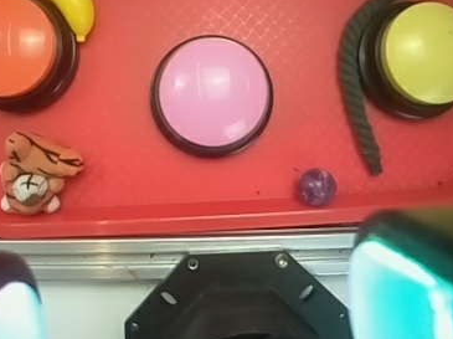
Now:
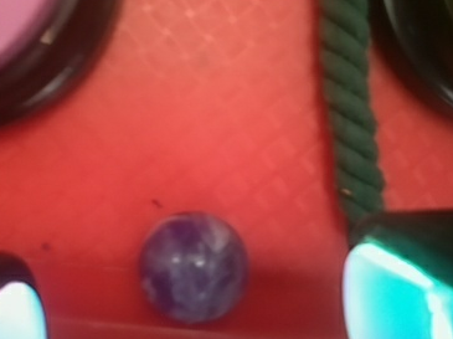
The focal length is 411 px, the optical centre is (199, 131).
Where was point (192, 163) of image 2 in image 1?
[306, 153]
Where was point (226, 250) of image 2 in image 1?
[327, 177]
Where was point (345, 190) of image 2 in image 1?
[364, 152]
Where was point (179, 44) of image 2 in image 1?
[293, 110]
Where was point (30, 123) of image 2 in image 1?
[245, 148]
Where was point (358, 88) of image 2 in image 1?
[361, 115]
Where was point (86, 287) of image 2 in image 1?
[277, 203]
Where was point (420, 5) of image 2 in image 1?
[378, 83]
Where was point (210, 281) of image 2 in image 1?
[324, 188]
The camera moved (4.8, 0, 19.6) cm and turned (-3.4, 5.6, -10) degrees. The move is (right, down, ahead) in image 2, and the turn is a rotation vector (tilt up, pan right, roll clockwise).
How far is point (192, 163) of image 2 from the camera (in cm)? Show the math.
Match in image 1: (306, 153)
Lens distortion: small
Without the rotation = (306, 153) rotated by (3.4, -5.6, 10) degrees = (261, 143)
Parallax in x = 261 − 192 = 69 px
Pixels from centre = 261 − 199 = 62 px
Depth = (focal length × move right − pixels from centre × move ahead) ÷ parallax = (411 × 4.8 − 62 × 19.6) ÷ 69 = (1972.8 − 1215.2) ÷ 69 = 757.6 ÷ 69 = 11.0 cm
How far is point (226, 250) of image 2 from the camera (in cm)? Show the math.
Match in image 1: (327, 177)
Lens distortion: small
Without the rotation = (327, 177) rotated by (3.4, -5.6, 10) degrees = (276, 169)
Parallax in y = 169 − 250 = -81 px
Pixels from centre = 169 − 131 = 38 px
Depth = (focal length × move down − pixels from centre × move ahead) ÷ parallax = (411 × 0 − 38 × 19.6) ÷ (-81) = (0 − 744.8) ÷ (-81) = -744.8 ÷ (-81) = 9.2 cm
